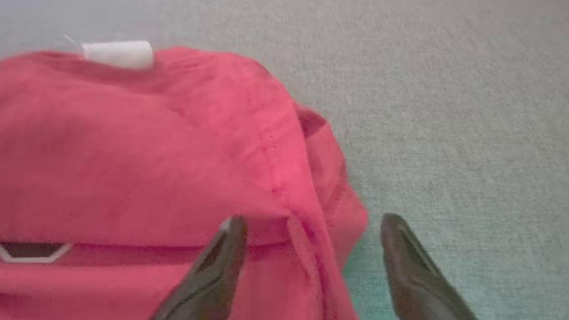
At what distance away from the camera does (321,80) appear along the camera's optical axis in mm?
208

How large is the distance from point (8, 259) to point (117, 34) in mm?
175

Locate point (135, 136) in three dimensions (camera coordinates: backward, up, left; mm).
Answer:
(-116, 7, 48)

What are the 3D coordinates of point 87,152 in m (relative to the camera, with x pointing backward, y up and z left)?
(-0.113, 0.002, 0.062)

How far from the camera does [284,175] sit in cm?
12.5

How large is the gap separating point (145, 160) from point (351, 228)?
7.6 cm

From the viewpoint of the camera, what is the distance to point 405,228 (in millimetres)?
95

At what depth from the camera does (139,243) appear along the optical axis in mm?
120

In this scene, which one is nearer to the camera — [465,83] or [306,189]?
[306,189]

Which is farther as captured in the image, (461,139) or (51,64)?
(461,139)

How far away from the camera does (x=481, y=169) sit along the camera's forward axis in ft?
0.53

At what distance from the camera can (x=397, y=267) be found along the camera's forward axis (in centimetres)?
8.5

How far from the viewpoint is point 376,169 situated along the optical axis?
16.3cm

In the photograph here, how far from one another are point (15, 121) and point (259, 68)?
0.09 m

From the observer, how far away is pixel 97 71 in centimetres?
13.8

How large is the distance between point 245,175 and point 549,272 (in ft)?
0.42

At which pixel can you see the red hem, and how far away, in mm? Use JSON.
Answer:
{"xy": [314, 226], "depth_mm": 112}

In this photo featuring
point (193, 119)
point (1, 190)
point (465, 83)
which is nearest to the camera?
point (1, 190)
